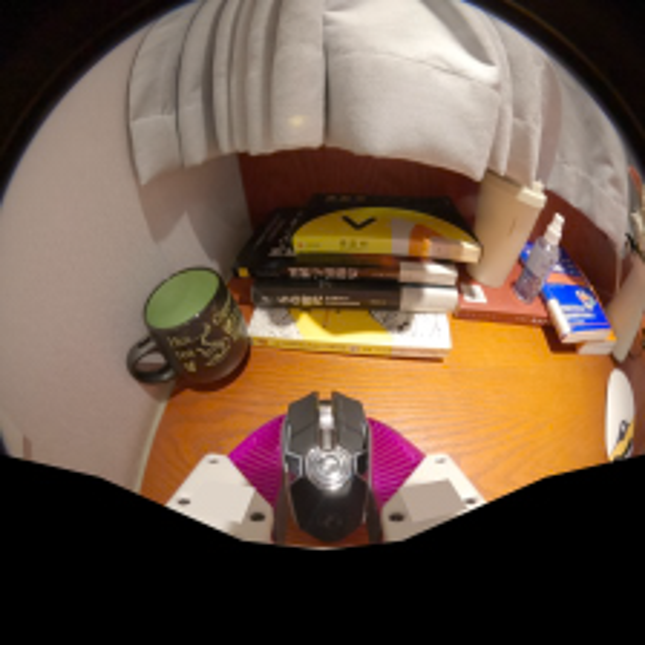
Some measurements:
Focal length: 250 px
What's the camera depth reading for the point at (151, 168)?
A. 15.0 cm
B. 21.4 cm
A.

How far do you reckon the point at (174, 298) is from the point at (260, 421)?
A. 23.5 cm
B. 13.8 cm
B.

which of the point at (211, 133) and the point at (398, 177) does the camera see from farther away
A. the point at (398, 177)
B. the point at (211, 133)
A.

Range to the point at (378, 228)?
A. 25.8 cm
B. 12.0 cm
A.

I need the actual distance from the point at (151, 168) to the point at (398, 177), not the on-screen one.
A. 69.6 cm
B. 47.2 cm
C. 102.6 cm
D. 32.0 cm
D.

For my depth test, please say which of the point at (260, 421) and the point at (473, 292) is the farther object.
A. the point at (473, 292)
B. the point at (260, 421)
A.

